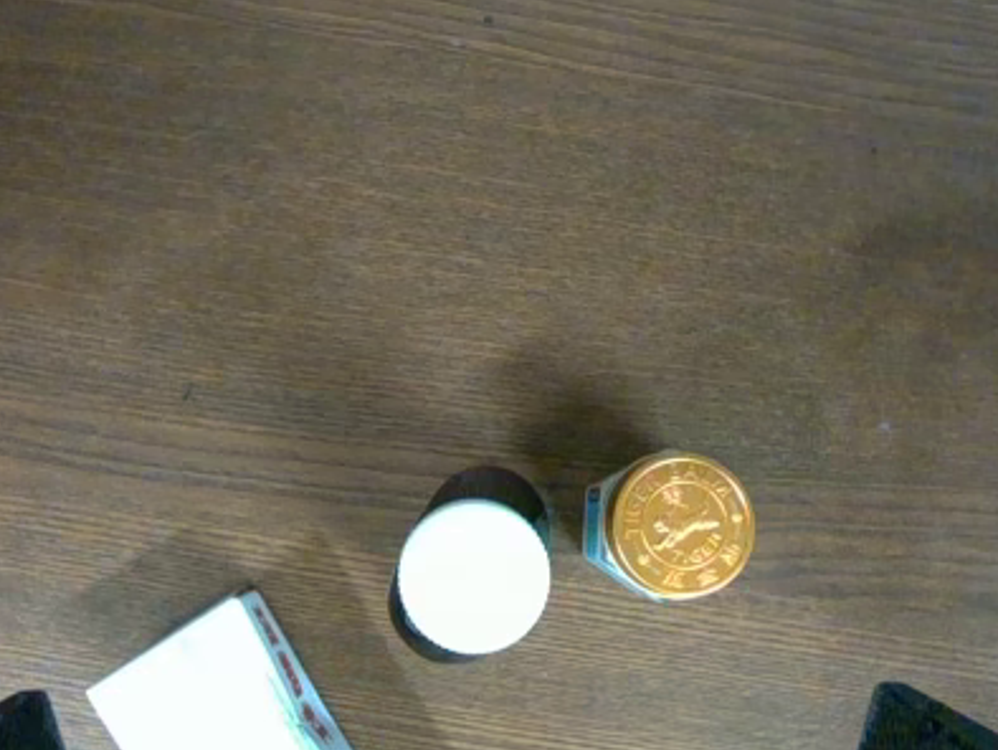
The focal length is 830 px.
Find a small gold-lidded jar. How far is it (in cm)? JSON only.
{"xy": [669, 523], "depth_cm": 22.0}
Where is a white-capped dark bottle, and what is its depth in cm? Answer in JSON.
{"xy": [472, 576], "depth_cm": 16.2}
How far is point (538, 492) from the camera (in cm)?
27.3
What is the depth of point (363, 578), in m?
0.27
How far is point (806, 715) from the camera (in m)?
0.27
